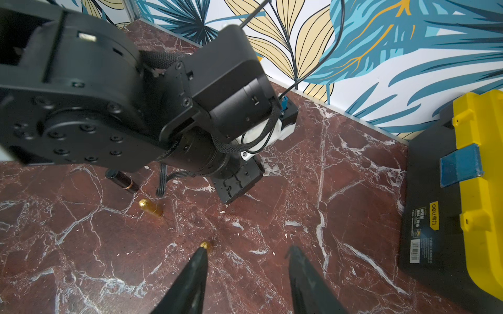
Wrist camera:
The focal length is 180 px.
(1) Give the straight-line distance between the dark cylinder at (x=116, y=175) and the tool tip. [cm] Answer in JSON.
Solution: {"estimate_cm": 29.9}
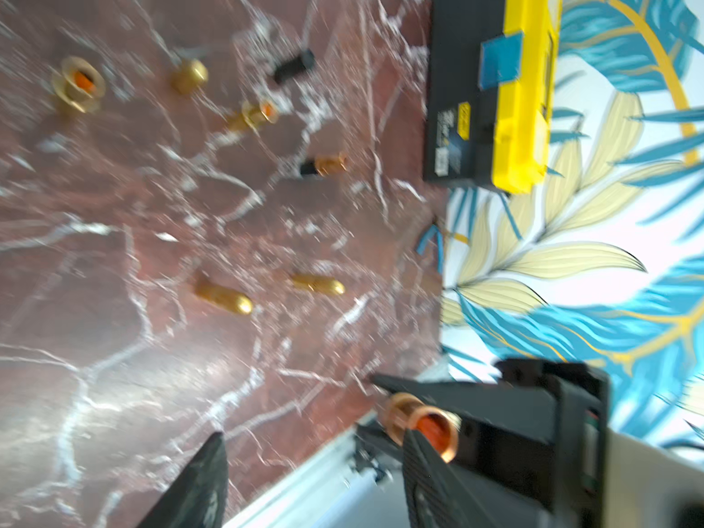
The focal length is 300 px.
(2) Give the straight-line distance between the dark cylinder at (x=302, y=63) and the tool tip. [cm] Answer in JSON.
Solution: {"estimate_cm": 32.3}
